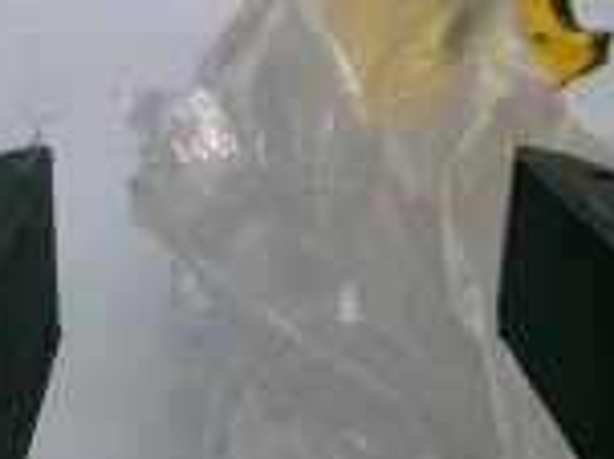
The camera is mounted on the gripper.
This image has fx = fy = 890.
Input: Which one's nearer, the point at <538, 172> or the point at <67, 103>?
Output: the point at <538, 172>
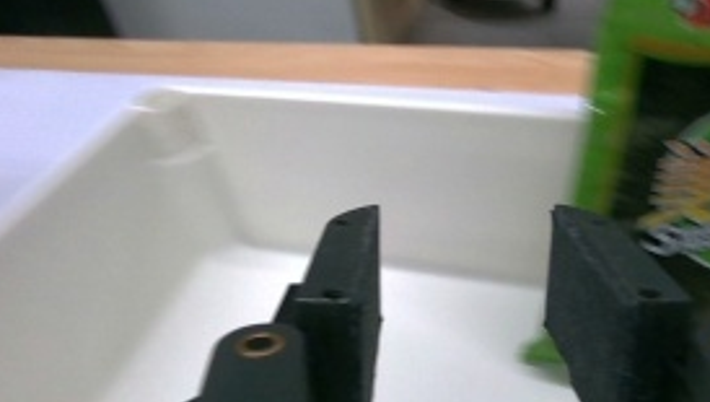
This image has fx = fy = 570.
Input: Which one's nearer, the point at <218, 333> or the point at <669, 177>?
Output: the point at <669, 177>
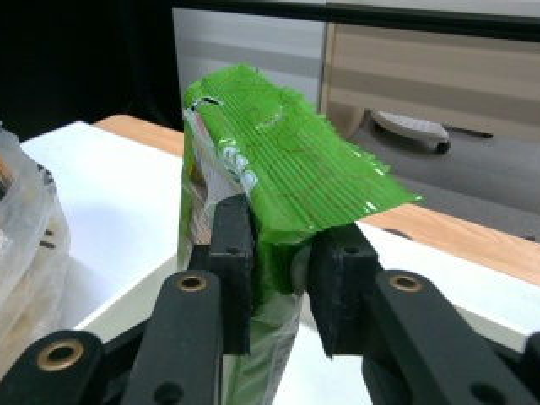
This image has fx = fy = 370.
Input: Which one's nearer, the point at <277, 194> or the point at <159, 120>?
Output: the point at <277, 194>
